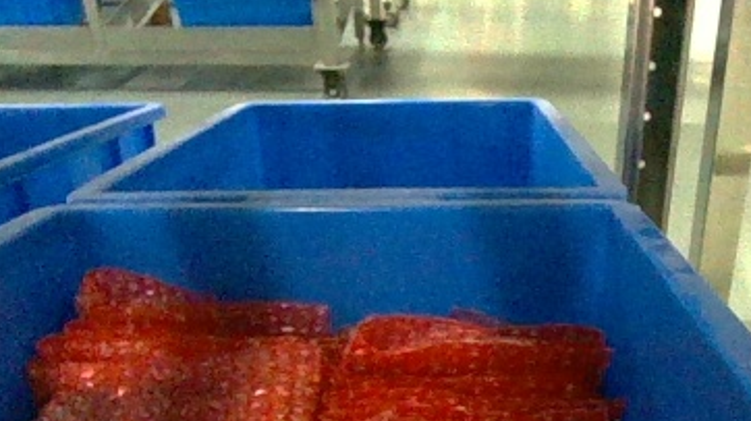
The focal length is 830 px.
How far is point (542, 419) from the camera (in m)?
0.402
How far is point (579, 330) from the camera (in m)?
0.431
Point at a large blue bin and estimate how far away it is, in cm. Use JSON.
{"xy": [279, 150], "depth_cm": 93.1}
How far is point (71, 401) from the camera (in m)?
0.399
